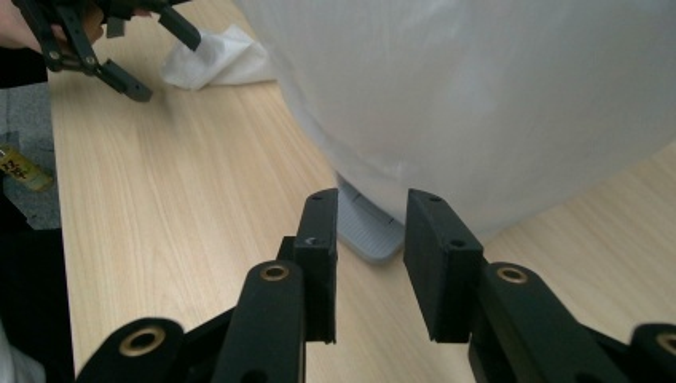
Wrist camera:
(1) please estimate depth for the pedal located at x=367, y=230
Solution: 260 mm.
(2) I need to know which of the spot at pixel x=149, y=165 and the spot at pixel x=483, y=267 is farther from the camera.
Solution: The spot at pixel x=149, y=165.
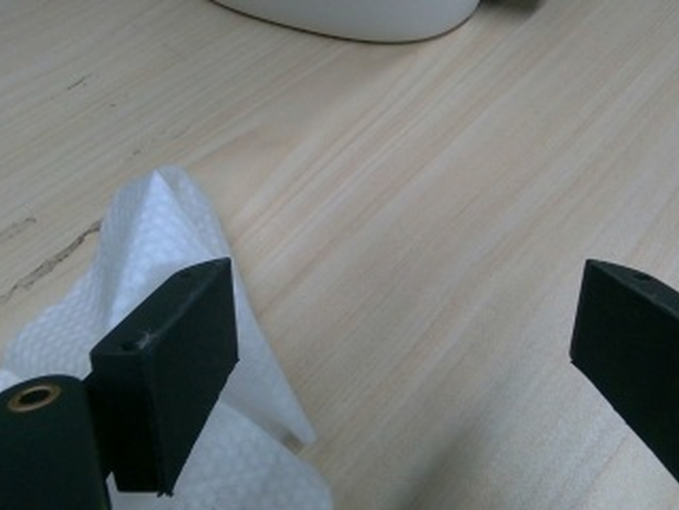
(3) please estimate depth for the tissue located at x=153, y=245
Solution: 119 mm.
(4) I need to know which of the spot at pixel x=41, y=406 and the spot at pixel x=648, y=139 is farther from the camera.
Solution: The spot at pixel x=648, y=139.
